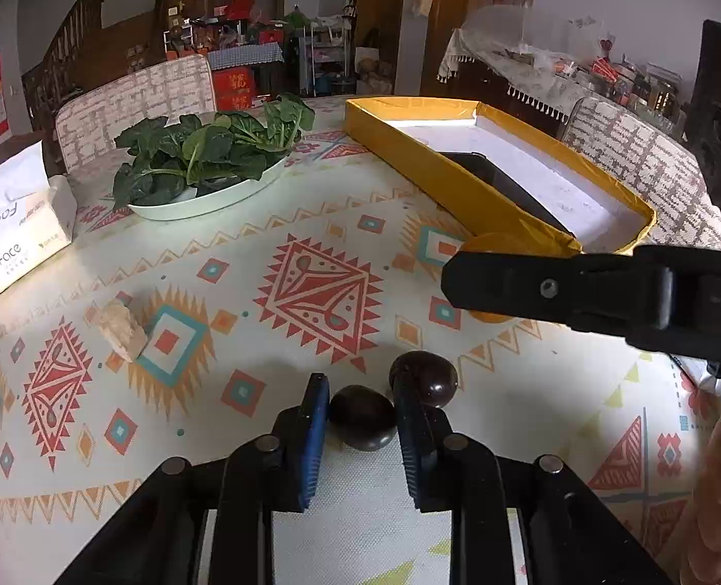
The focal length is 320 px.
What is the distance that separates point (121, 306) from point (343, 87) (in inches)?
146.32

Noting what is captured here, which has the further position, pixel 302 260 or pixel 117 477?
pixel 302 260

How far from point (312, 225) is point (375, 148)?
5.51 inches

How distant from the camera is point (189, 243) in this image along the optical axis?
7.93 inches

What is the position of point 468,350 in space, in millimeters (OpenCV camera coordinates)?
(56, 30, 154)

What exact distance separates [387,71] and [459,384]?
3393mm

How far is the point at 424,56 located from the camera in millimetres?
2043

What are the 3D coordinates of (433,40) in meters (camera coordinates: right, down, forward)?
(0.576, -2.015, 1.870)

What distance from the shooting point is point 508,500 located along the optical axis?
0.060 metres

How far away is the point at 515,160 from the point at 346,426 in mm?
372

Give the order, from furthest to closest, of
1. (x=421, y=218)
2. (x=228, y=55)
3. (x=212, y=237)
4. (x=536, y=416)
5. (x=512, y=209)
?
1. (x=228, y=55)
2. (x=421, y=218)
3. (x=212, y=237)
4. (x=512, y=209)
5. (x=536, y=416)

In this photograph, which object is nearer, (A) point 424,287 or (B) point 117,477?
(B) point 117,477

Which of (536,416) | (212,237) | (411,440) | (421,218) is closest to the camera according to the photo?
(411,440)

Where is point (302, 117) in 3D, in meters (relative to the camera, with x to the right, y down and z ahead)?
(-0.051, -0.156, 0.247)

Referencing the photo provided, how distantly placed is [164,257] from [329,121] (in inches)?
11.93

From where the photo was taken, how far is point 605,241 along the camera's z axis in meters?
0.232

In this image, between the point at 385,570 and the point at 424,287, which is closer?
the point at 385,570

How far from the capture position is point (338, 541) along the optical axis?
0.299 ft

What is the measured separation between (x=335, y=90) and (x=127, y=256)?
3677 mm

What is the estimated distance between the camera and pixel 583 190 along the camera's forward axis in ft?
0.981

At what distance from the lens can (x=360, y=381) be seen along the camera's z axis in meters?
0.140

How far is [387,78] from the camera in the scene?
265.6 cm

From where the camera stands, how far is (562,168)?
12.50 inches
